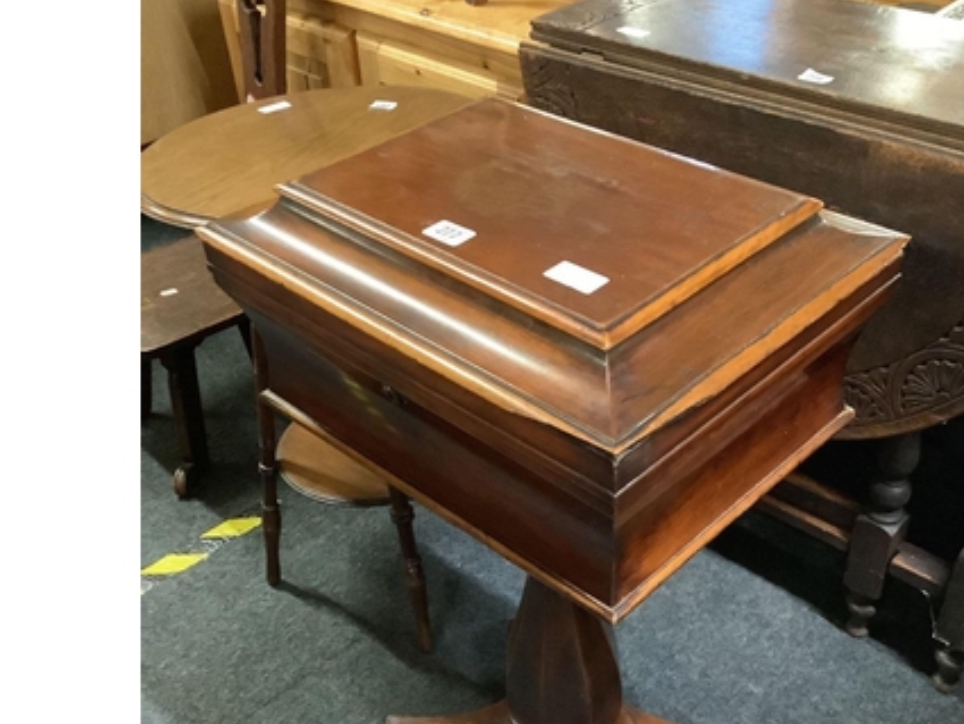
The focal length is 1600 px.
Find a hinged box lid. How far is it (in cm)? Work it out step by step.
Pixel: (536, 223)
Endpoints: (203, 237), (883, 291)
Size in pixels = √((883 - 203)² + (291 - 237)²) = 682 px
Real size ≈ 50.5 cm
Depth = focal length × real size / size in pixels = 1600 × 50.5 / 682 = 118.5 cm
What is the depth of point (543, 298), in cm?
112.8
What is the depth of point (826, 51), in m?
1.628
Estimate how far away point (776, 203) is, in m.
1.234
